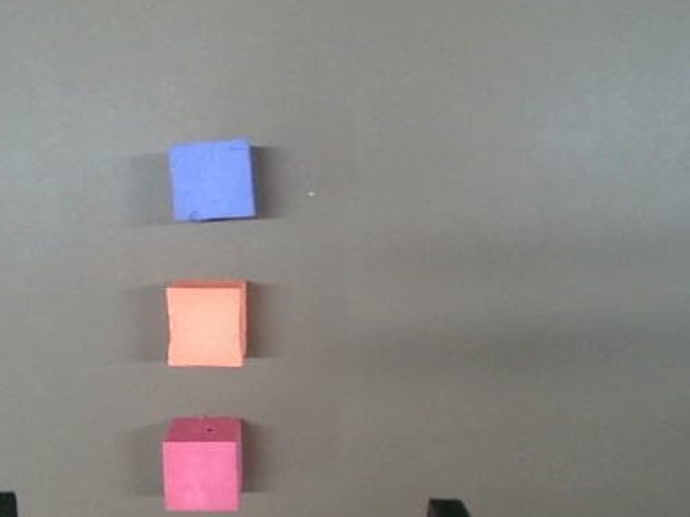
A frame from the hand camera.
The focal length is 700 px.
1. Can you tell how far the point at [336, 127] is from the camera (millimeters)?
In camera coordinates, the point at [336, 127] has a depth of 590 millimeters.
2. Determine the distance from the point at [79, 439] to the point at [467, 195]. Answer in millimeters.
The distance from the point at [79, 439] to the point at [467, 195] is 402 millimeters.
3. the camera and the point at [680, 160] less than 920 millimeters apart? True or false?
true
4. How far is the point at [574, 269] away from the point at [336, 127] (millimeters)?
The real-world distance between the point at [574, 269] and the point at [336, 127] is approximately 238 millimeters.
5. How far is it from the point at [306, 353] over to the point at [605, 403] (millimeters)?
The segment joining the point at [306, 353] and the point at [605, 403] has a length of 267 millimeters.
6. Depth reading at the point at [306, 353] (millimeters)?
The distance between the lens and the point at [306, 353] is 606 millimeters.
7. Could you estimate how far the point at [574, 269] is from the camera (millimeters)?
The camera sees the point at [574, 269] at a depth of 620 millimeters.
